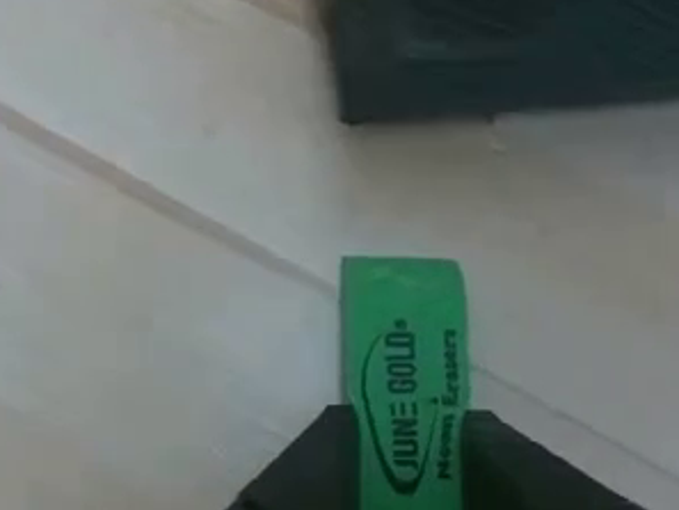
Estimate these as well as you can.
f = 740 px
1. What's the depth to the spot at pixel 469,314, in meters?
0.122m
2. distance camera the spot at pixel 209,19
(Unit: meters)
0.145m
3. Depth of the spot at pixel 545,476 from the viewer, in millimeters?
79mm
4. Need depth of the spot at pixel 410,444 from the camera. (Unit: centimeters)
10.5cm
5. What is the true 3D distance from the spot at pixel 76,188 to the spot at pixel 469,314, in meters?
0.070m
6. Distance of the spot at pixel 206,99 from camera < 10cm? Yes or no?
no
